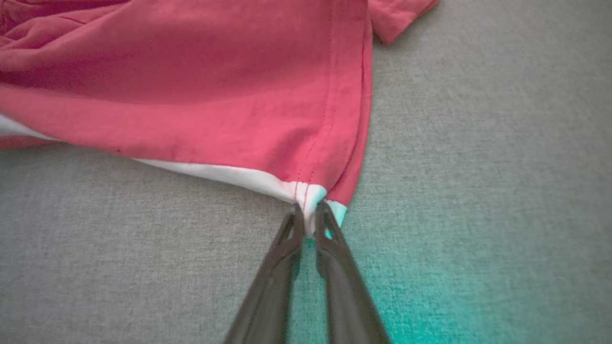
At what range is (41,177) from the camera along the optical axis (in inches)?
4.84

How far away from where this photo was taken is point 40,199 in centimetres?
11.7

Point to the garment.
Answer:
[215,96]
